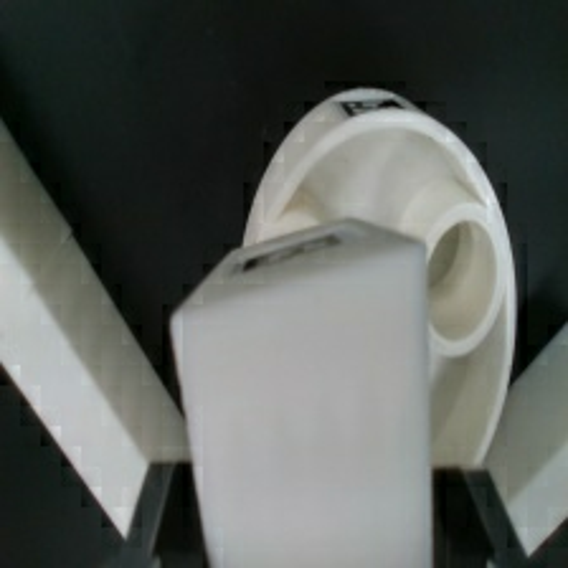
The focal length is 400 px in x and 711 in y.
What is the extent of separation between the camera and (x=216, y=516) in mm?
70

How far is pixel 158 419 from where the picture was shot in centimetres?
16.2

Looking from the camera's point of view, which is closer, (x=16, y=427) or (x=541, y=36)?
(x=541, y=36)

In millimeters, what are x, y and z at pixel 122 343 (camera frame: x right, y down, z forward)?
(-66, 14, 161)

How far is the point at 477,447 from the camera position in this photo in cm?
16.0

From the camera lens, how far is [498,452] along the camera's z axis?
0.554 feet

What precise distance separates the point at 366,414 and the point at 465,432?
116 mm

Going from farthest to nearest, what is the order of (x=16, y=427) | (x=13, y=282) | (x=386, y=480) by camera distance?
(x=16, y=427) → (x=13, y=282) → (x=386, y=480)

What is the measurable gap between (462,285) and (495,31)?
5.5cm

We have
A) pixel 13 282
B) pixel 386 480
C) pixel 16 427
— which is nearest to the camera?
pixel 386 480

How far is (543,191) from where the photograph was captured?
16.6 cm

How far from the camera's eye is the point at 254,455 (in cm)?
6.9

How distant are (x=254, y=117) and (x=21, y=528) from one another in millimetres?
153

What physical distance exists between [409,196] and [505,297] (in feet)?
0.131

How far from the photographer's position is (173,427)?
6.61 inches

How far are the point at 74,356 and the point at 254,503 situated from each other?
96 mm

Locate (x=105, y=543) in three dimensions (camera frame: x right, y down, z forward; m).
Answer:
(-0.087, 0.071, 0.191)

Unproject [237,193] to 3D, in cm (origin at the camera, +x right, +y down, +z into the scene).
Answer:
(-2.0, -1.9, 16.0)

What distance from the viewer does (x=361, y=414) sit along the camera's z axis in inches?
2.69

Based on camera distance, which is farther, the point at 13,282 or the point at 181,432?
the point at 181,432

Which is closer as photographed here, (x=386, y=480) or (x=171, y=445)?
(x=386, y=480)

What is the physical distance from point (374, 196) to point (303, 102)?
0.034 metres

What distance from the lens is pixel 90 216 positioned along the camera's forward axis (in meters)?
0.158
